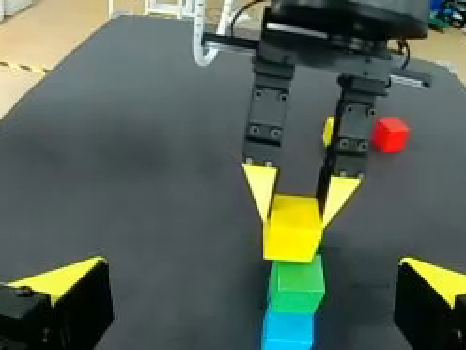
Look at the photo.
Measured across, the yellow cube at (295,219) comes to 3 centimeters.
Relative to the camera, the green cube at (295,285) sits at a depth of 23 centimeters.
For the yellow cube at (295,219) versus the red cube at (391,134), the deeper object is the red cube.
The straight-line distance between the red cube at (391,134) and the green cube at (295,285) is 28 centimeters.
